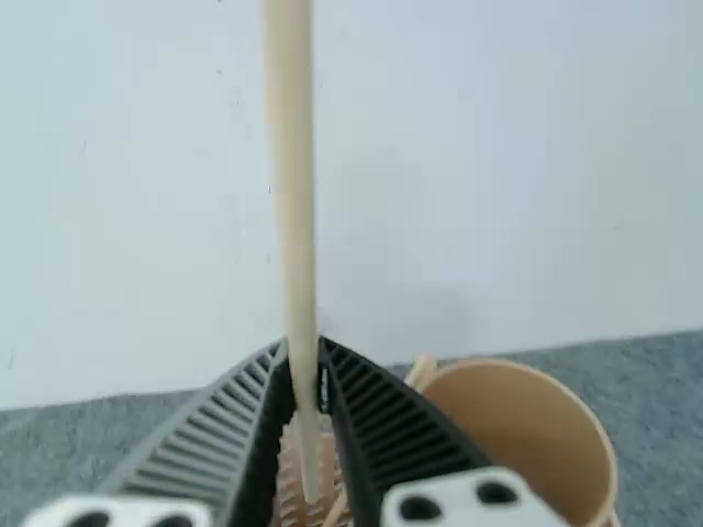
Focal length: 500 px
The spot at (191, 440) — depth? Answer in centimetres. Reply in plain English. The distance from the camera to the spot at (191, 440) comes out to 8.8cm.
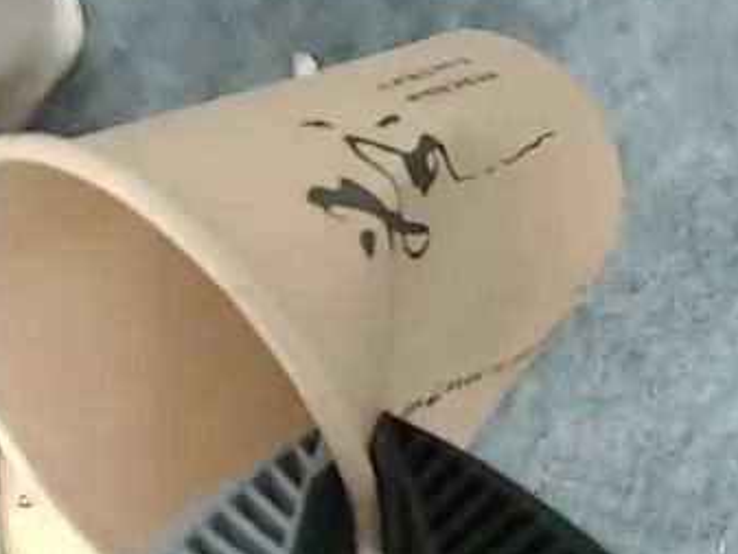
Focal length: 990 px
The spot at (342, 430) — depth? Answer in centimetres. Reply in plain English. The distance from the camera to the spot at (342, 430) comes out to 12.2cm.
